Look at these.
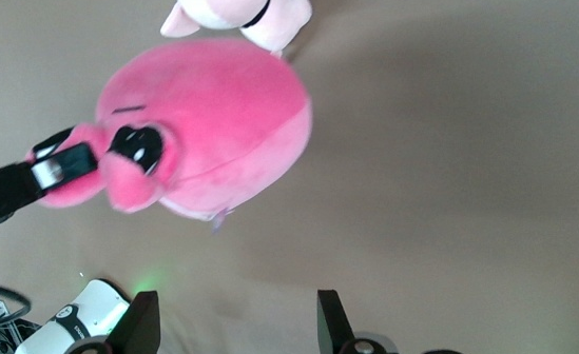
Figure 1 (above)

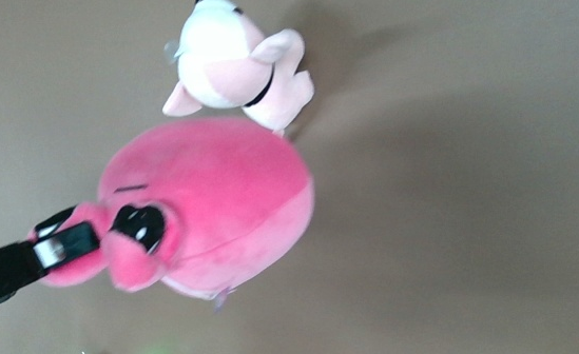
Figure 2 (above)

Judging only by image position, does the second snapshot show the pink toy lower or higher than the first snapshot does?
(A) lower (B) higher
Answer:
(A)
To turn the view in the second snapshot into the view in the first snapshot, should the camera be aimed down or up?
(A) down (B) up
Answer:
(A)
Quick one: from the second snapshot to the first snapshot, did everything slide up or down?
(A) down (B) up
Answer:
(B)
